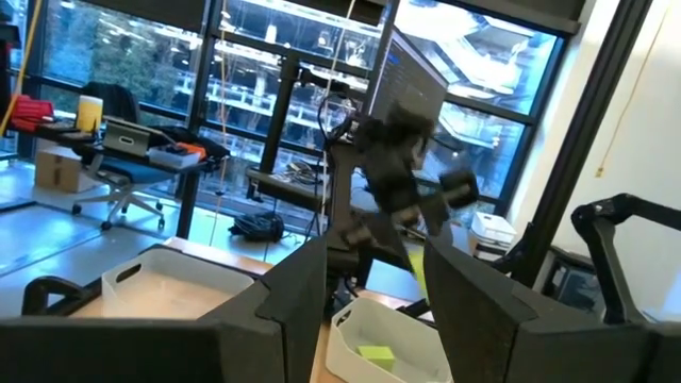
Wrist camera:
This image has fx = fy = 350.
Can you tell if the spot at 637,269 is closer to the camera than the spot at 166,105? (Y/N)
=> Y
Work out which of the spot at 525,62 and the spot at 10,248 is closer to the camera.
=> spot at 10,248
Give me the range from the camera to the spot at 39,280. In m, please.
=> 0.52
